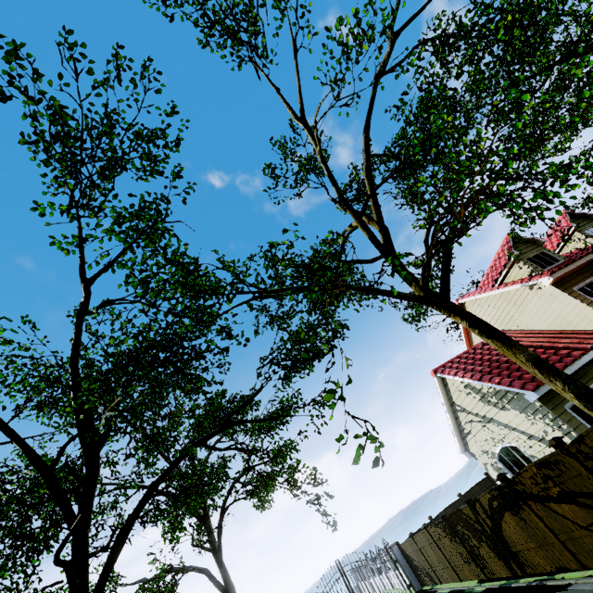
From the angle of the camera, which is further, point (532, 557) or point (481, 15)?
point (481, 15)

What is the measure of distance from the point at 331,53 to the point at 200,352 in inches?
395

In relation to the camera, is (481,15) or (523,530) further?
(481,15)

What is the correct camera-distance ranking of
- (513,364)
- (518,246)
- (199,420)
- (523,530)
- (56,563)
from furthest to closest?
(199,420), (518,246), (513,364), (523,530), (56,563)

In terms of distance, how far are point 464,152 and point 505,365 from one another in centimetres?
999

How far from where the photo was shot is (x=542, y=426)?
10805mm

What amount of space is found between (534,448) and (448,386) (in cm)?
385

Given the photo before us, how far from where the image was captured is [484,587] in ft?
36.0

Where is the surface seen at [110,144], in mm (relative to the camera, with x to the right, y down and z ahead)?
(-3018, -2476, 4816)

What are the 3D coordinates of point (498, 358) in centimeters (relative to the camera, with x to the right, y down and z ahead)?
(910, 278, 1339)

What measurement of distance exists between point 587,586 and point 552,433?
4843mm

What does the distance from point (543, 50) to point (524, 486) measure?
1806 centimetres

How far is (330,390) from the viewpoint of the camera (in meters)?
3.86

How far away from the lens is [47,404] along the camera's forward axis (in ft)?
33.7

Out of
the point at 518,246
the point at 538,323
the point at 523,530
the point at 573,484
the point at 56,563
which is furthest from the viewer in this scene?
the point at 518,246

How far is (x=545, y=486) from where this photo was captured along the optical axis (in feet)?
24.8

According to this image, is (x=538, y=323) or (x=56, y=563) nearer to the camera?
(x=56, y=563)

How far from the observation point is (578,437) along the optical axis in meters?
6.36

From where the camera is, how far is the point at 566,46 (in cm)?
1253

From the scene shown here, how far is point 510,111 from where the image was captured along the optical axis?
5566 mm

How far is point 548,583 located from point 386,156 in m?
15.7

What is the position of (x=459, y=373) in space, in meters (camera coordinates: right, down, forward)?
(7.37, 3.51, 13.45)

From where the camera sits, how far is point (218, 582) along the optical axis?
15.2 m
